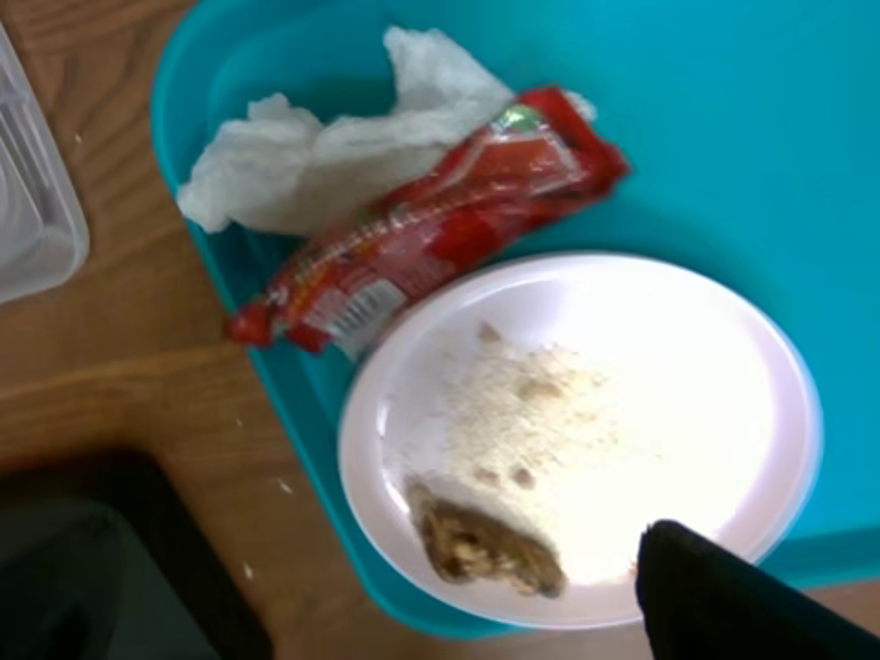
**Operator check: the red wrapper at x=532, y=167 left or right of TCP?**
Right.

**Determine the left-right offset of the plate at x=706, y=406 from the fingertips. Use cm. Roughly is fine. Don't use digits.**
Right: thirteen centimetres.

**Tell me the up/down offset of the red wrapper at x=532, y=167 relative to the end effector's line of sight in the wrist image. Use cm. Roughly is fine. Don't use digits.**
Up: four centimetres.

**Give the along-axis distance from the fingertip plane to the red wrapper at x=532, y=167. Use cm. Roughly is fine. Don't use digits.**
Twelve centimetres.

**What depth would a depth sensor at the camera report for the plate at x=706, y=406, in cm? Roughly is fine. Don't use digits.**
Twenty-four centimetres.

